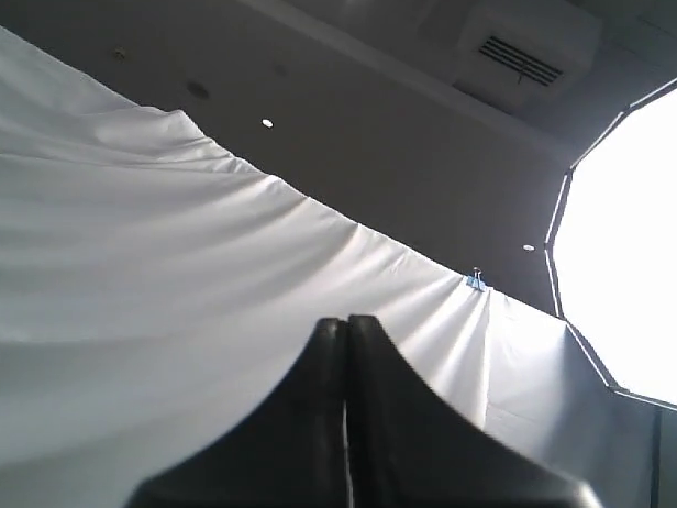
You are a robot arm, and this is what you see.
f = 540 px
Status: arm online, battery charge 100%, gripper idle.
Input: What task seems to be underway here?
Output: No clear task can be seen, as the gripper is just pointed up towards a hanging sheet and the ceiling.
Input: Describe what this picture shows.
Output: A white sheet hangs across a room beneath a grey ceiling, with a bright glowing light panel on the right and the dark gripper at the bottom.
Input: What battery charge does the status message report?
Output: 100%
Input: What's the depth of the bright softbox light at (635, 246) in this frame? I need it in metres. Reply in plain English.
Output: Approximately 1.41 m.
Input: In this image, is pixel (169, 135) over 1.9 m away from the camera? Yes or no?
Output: No
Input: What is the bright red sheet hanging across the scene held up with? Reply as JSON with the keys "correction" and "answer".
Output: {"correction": "The sheet is white, not red.", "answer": "A blue clip is visible on its top edge."}
